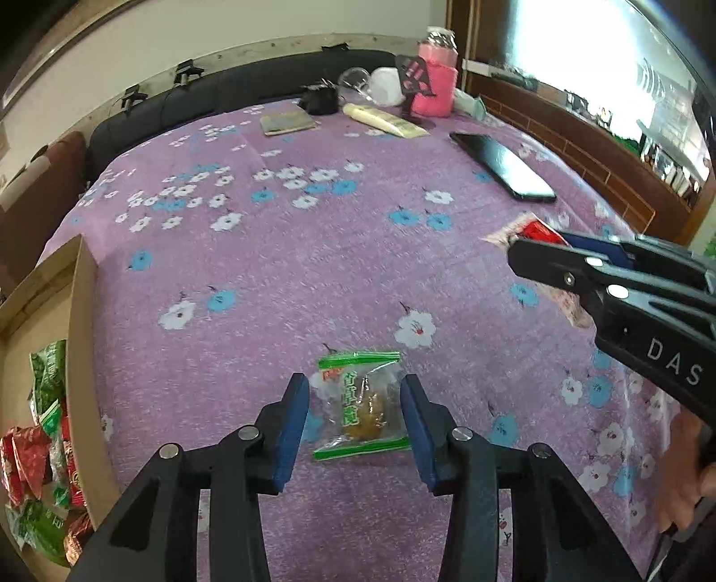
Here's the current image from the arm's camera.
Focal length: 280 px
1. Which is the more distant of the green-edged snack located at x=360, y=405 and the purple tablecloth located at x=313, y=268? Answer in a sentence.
The purple tablecloth is further.
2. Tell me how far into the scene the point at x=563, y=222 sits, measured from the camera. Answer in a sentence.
The depth is 22.1 cm.
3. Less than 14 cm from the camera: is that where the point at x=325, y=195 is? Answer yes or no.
no
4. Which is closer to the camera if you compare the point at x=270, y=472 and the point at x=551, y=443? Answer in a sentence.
The point at x=270, y=472 is nearer.
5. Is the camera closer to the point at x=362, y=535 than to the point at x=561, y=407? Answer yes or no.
yes
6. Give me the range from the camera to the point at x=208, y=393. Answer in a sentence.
That's 12.4 cm.
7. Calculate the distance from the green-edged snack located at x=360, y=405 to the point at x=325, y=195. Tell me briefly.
About 17.9 cm, straight-line.
